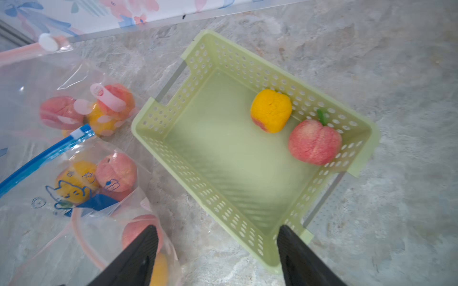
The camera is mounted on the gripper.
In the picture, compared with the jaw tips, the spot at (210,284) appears lower.
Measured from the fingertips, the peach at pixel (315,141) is 20.9 centimeters away.
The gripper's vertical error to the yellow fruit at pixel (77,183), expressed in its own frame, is 7.6 centimeters down.
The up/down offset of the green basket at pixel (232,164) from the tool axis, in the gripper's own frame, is 8.6 centimeters down.
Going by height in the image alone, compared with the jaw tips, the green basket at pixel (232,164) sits higher.
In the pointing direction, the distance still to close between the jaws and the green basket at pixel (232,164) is 20.0 centimeters.
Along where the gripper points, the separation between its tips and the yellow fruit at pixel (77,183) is 13.3 centimeters.
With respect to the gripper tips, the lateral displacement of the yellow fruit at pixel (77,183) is 22.2 centimeters left.
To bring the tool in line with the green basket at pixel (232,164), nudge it right.
